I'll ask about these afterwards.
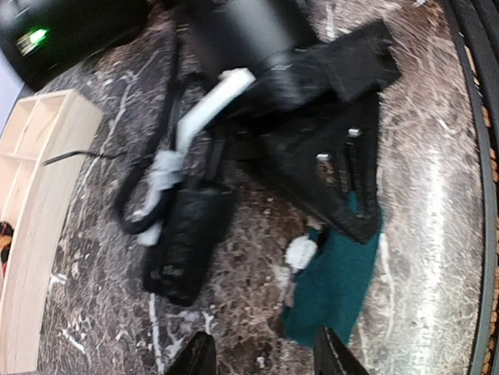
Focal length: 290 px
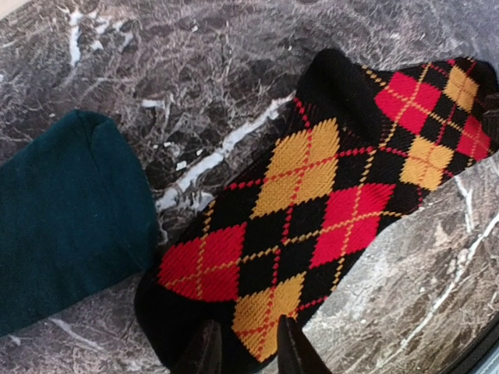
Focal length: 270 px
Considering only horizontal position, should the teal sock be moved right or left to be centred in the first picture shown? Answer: left
